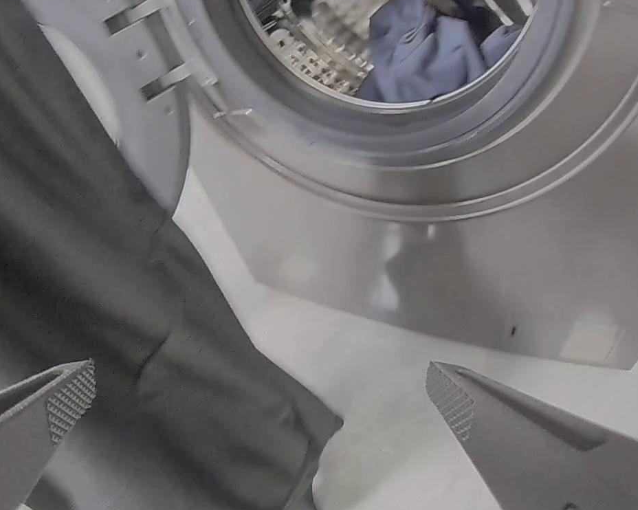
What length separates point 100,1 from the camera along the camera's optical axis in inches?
9.27

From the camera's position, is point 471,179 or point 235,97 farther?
point 235,97

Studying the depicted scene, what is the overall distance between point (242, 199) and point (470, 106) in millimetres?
312

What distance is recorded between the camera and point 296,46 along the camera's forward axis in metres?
0.54

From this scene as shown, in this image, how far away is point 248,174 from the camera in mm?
425

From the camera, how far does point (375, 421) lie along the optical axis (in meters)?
0.46

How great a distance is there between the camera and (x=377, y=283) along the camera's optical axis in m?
0.47

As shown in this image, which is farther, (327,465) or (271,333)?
(271,333)

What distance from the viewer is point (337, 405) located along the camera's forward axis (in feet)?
1.60

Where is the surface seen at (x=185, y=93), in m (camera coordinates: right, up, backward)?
(-0.139, 0.170, -0.334)

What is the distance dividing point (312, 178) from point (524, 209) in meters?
0.21

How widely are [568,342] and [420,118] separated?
1.008ft

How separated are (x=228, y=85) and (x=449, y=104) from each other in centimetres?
22.4

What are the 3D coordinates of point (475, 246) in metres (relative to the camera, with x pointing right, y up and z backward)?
(0.152, 0.005, -0.344)

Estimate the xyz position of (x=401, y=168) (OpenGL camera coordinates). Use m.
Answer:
(0.077, 0.077, -0.320)

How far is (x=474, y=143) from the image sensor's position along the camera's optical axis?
270 mm

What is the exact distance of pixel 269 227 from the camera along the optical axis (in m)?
0.49

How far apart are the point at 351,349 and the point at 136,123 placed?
0.42 metres

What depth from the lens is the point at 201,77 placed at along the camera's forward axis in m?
0.34

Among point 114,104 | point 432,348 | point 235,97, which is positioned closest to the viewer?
point 114,104

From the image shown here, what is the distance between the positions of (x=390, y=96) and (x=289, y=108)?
159mm

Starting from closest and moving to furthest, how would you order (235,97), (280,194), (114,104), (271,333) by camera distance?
(114,104)
(235,97)
(280,194)
(271,333)

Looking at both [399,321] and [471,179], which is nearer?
[471,179]
